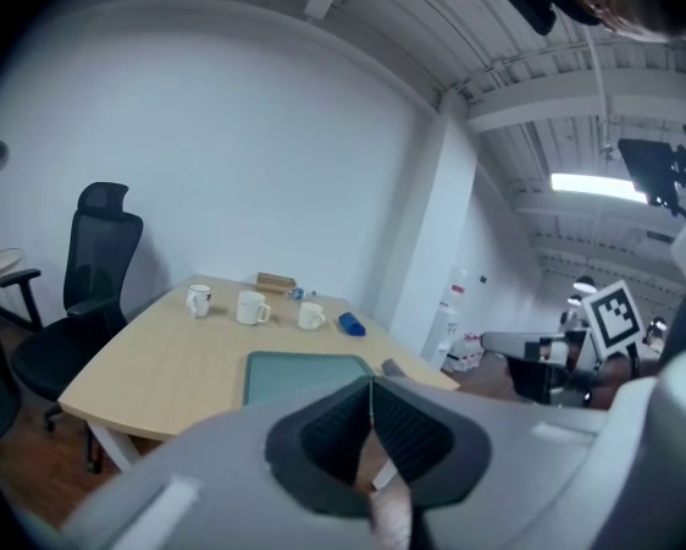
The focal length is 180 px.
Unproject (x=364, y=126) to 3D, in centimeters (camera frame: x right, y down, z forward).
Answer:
(13.7, -111.4, 117.1)

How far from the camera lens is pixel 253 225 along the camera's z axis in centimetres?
104.7

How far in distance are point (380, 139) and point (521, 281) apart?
462.9cm

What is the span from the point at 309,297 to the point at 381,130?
1385 millimetres

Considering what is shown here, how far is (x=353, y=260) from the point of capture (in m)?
1.377

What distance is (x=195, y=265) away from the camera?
94.8cm

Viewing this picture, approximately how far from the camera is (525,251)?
3.119 m

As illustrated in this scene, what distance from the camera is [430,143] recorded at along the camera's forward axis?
1.344 meters

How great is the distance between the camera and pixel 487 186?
83.78 inches

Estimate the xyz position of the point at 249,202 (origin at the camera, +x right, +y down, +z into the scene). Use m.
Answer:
(-0.555, -0.432, 1.010)

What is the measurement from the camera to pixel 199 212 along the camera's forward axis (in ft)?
2.961

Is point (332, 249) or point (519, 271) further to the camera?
point (519, 271)

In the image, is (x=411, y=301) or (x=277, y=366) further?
(x=411, y=301)

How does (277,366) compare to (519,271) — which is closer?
(277,366)

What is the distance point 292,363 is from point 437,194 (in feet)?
4.918

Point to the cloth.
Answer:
(393, 368)

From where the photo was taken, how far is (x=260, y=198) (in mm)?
1032

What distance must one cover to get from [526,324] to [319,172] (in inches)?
269.59
